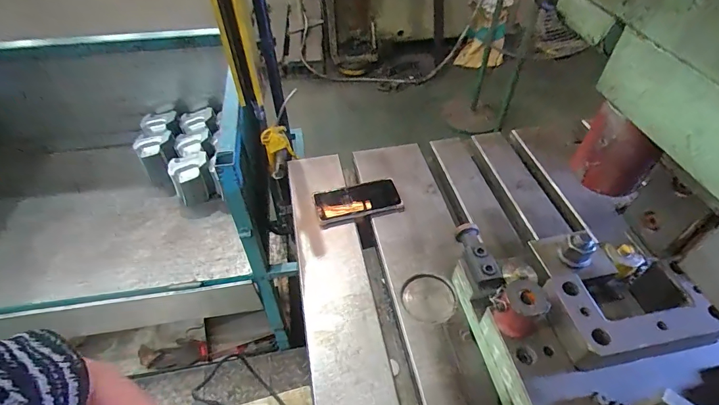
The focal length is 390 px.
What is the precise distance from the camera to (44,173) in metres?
1.268

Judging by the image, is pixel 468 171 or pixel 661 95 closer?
pixel 661 95

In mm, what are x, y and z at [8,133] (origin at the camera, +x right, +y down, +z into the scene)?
(-1129, -221, 1248)

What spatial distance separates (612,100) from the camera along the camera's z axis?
259mm

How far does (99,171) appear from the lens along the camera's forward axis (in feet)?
4.148

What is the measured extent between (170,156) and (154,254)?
31.2 cm

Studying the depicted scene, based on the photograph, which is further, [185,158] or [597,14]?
[185,158]

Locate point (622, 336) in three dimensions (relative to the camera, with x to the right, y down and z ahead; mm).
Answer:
(290, 147, 428)

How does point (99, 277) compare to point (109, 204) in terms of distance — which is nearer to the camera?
point (99, 277)

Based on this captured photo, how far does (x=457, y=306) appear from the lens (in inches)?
23.75

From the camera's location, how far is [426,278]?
25.21 inches

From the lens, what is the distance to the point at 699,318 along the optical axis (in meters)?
0.441

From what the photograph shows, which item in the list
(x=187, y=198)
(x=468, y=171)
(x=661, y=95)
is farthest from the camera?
(x=187, y=198)

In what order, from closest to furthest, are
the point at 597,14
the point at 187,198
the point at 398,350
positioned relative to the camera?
the point at 597,14
the point at 398,350
the point at 187,198

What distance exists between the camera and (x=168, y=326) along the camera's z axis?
1.423 meters

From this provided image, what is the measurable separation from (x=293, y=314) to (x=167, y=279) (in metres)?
0.602

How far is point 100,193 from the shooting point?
124.2 centimetres

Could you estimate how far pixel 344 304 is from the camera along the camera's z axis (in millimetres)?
610

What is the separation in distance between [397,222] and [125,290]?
752 mm

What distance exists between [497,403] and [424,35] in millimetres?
2455

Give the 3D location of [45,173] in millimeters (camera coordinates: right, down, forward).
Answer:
(-1024, -93, 1266)

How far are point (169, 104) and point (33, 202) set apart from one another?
0.508m

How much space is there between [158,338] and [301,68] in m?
1.936
